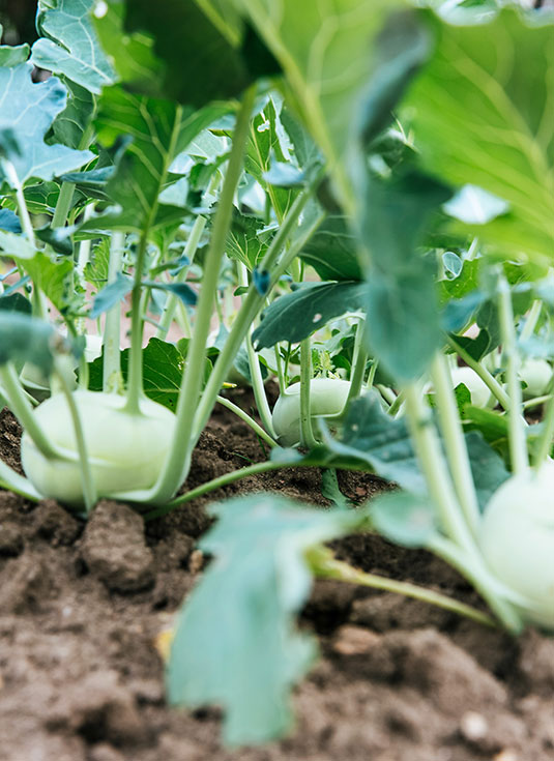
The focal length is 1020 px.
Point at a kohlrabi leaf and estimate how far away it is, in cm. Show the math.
Location: (252, 614)
Endpoints: (225, 738), (283, 498)
Apparent span = √((283 − 225)² + (738 − 498)²) = 247 px
True span ≈ 9.2 cm
Depth = focal length × true span / apparent span = 1020 × 9.2 / 247 = 38.0 cm
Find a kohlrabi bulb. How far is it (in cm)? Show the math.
Location: (106, 446)
Endpoints: (23, 459), (172, 432)
Apparent span = √((172 − 23)² + (459 − 432)²) = 151 px
True span ≈ 8.1 cm
Depth = focal length × true span / apparent span = 1020 × 8.1 / 151 = 54.7 cm
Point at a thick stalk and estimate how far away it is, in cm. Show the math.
Location: (203, 313)
Endpoints: (166, 499), (253, 86)
Apparent span = √((253 − 166)² + (499 − 86)²) = 422 px
True span ≈ 21.6 cm
Depth = focal length × true span / apparent span = 1020 × 21.6 / 422 = 52.2 cm
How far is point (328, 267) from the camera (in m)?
0.626
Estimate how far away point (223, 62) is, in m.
0.466
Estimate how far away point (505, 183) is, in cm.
47.4
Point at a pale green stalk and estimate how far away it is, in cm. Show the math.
Location: (513, 377)
Endpoints: (502, 273), (521, 472)
Apparent span = √((521 − 502)² + (472 − 273)²) = 200 px
True span ≈ 9.9 cm
Depth = focal length × true span / apparent span = 1020 × 9.9 / 200 = 50.5 cm
